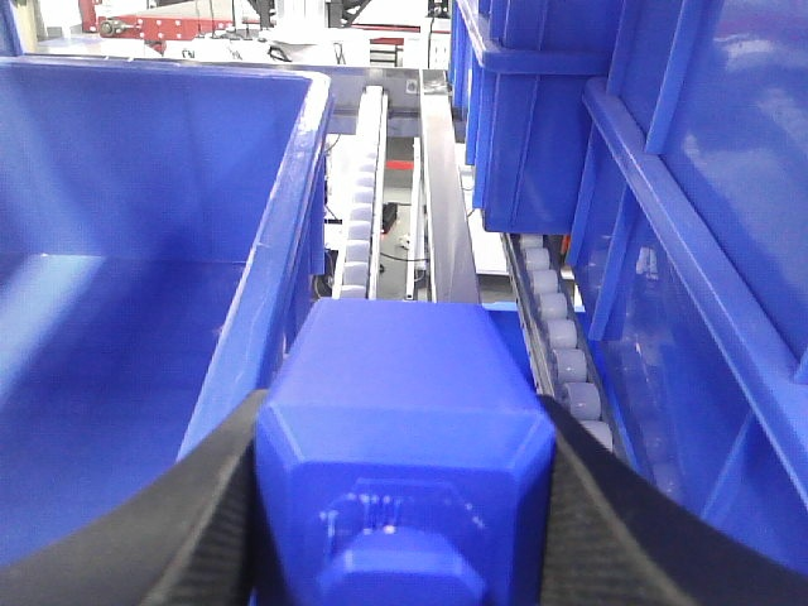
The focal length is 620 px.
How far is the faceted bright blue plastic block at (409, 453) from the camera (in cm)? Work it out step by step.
Real size ≈ 4.3 cm
Edge pixels: (256, 453), (551, 453)
Size in pixels = 551 − 256 = 295 px
Depth = focal length × real size / size in pixels = 620 × 4.3 / 295 = 9.0 cm
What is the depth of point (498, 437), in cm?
8.8
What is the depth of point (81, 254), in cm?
55.0
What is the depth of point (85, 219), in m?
0.530
